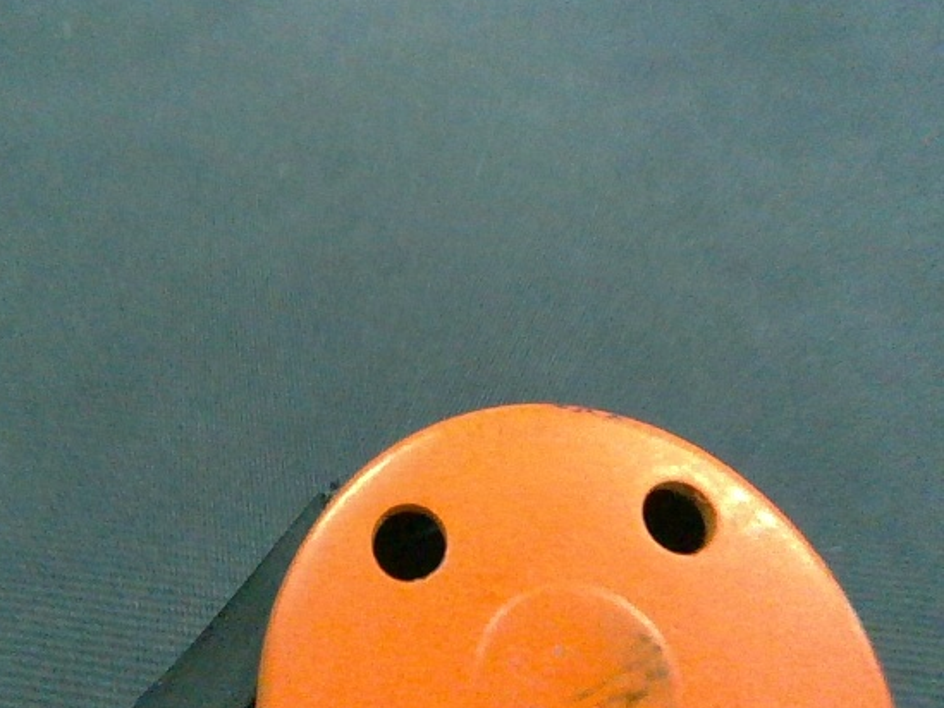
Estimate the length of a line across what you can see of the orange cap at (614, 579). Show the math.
True size ≈ 5.3 cm
Opposite edges: (286, 579), (834, 579)
Apparent size = 834 - 286 = 548 px
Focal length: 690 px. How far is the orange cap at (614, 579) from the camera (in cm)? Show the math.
Distance from the camera = focal length × true size / apparent size = 690 × 5.3 / 548 = 6.7 cm
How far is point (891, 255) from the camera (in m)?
0.297
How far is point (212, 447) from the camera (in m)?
0.222
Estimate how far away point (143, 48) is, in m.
0.409
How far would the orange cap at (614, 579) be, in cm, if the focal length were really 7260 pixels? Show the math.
Distance from the camera = focal length × true size / apparent size = 7260 × 5.3 / 548 = 70.2 cm
